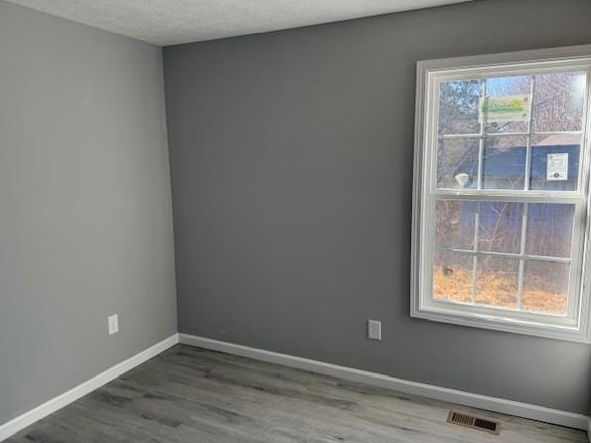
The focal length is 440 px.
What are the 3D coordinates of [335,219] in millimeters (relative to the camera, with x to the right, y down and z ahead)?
(264, -13, 2903)

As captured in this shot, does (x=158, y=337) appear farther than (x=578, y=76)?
Yes

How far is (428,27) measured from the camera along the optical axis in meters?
2.51

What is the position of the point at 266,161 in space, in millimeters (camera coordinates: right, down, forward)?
(-204, -415, 3091)

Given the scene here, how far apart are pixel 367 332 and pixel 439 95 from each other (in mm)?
1549

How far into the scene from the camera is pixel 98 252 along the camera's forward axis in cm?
292

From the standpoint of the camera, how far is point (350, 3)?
240 cm

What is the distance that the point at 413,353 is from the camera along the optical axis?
9.15ft

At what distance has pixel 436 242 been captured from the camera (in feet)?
8.84

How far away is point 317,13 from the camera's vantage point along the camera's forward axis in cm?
256

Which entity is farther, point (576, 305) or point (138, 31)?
point (138, 31)

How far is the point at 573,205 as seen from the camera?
7.65 ft

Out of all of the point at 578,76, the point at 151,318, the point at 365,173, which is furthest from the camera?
the point at 151,318

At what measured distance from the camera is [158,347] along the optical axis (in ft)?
11.3

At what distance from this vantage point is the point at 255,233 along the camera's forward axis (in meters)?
3.21

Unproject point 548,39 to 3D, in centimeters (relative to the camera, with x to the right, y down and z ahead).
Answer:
(129, -93, 224)

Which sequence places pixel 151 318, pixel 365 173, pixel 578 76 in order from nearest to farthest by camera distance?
1. pixel 578 76
2. pixel 365 173
3. pixel 151 318

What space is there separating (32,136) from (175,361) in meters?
1.81

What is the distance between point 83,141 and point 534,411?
10.2 ft

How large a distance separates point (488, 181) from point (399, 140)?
0.56m

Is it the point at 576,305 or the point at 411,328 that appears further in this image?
the point at 411,328

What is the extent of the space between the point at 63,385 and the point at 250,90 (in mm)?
2235

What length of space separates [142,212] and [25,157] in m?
0.92
